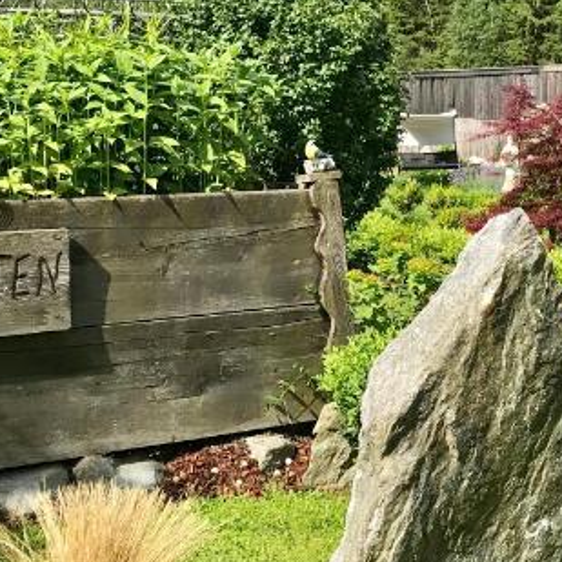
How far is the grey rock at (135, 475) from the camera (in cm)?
461.3
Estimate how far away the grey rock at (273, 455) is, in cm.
497.7
